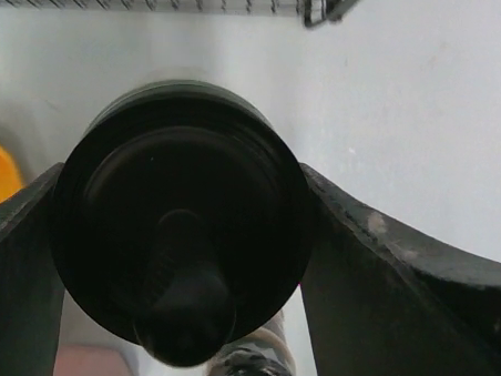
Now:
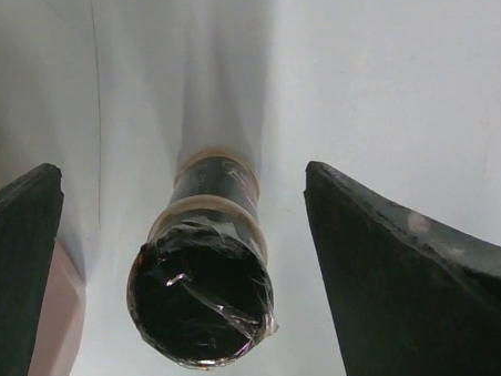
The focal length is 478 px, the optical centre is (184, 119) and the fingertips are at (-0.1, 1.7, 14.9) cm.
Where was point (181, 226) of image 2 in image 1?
[240, 352]
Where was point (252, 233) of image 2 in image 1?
[284, 354]
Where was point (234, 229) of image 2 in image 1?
[274, 353]
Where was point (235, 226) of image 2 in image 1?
[274, 351]
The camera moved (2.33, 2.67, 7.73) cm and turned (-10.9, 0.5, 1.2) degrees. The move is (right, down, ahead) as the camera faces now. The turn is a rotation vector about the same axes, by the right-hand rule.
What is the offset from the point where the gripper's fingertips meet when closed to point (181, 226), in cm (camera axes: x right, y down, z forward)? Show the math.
Match in image 1: (240, 352)
Lens distortion: small
Without the rotation = (240, 352) rotated by (10.9, -0.5, -1.2) degrees = (236, 247)
Parallax in x = 236 - 181 = 55 px
Pixels from centre = 236 - 184 = 52 px
Depth = (focal length * move right - pixels from centre * move ahead) / parallax = (478 * 2.33 - 52 * 7.73) / 55 = (1113.74 - 401.96) / 55 = 711.78 / 55 = 12.9 cm
Right of the camera = (x - centre x) * depth / focal length = (181 - 184) * 12.9 / 478 = -0.1 cm
Down from the camera = (y - centre y) * depth / focal length = (226 - 119) * 12.9 / 478 = 2.9 cm
From the fingertips = (right, down, depth) - fingertips = (-0.1, 2.9, 12.9) - (-0.1, 1.7, 14.9) = (0.0, 1.2, -2.0) cm
Would the fingertips close on that exact spot? yes
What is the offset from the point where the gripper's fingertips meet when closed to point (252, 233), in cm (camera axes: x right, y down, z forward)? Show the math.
Match in image 1: (284, 354)
Lens distortion: small
Without the rotation = (284, 354) rotated by (10.9, -0.5, -1.2) degrees = (277, 247)
Parallax in x = 277 - 252 = 25 px
Pixels from centre = 277 - 184 = 93 px
Depth = (focal length * move right - pixels from centre * move ahead) / parallax = (478 * 2.33 - 93 * 7.73) / 25 = (1113.74 - 718.89) / 25 = 394.85 / 25 = 15.8 cm
Right of the camera = (x - centre x) * depth / focal length = (252 - 184) * 15.8 / 478 = 2.2 cm
Down from the camera = (y - centre y) * depth / focal length = (233 - 119) * 15.8 / 478 = 3.8 cm
From the fingertips = (right, down, depth) - fingertips = (2.2, 3.8, 15.8) - (-0.1, 1.7, 14.9) = (2.3, 2.1, 0.9) cm
Would the fingertips close on that exact spot? maybe
